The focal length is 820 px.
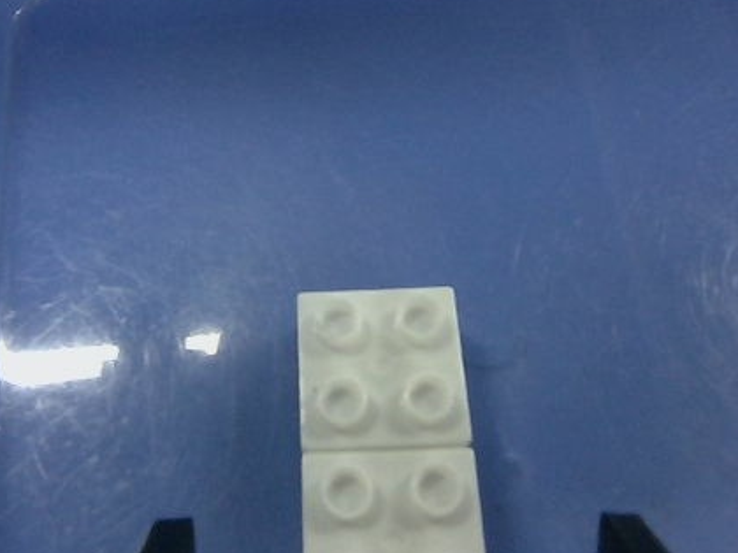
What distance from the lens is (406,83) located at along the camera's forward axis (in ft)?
0.700

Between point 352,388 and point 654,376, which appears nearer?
point 352,388

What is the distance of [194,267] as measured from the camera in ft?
0.617

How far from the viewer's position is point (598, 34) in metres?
0.223

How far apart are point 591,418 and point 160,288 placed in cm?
9.9

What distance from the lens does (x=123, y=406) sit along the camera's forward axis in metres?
0.173

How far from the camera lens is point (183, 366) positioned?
178 millimetres

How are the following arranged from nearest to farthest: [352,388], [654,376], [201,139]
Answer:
[352,388]
[654,376]
[201,139]

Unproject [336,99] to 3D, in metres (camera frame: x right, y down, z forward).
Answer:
(-0.008, -0.046, 0.210)

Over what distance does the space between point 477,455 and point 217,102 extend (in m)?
0.109

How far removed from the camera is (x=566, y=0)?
228 mm

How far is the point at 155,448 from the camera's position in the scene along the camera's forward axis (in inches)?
6.67

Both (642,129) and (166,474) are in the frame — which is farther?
(642,129)

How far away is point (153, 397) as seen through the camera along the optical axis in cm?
17.4

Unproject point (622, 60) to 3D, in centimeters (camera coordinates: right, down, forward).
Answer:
(6.7, -5.8, 21.9)

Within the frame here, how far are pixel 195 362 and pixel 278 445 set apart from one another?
0.085 feet

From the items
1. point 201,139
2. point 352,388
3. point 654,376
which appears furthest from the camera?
point 201,139

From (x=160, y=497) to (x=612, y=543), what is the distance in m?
0.087

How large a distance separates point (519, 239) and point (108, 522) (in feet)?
0.360

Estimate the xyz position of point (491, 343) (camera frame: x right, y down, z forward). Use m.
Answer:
(0.027, 0.015, 0.183)

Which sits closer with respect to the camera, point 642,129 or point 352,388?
point 352,388

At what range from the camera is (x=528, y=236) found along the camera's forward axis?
0.195 metres

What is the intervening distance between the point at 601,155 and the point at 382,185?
0.183ft
